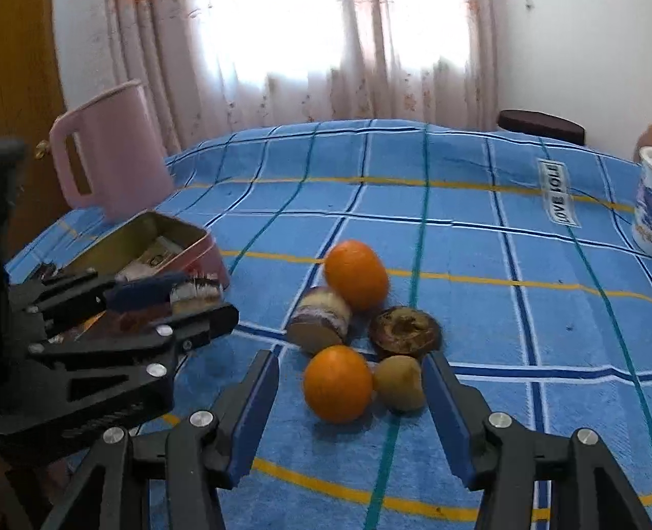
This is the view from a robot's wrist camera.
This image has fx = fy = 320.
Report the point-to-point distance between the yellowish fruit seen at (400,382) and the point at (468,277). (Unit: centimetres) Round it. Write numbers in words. Eleven centimetres.
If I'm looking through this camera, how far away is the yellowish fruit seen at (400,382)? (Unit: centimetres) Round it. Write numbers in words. Fourteen centimetres.
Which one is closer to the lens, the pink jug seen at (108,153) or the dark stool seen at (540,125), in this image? The pink jug.
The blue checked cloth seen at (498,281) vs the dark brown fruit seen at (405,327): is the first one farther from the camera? Yep.
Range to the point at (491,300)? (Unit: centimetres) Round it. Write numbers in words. Nineteen centimetres.
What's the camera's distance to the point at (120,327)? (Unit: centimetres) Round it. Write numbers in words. Nineteen centimetres.
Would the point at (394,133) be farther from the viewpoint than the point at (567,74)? Nope.
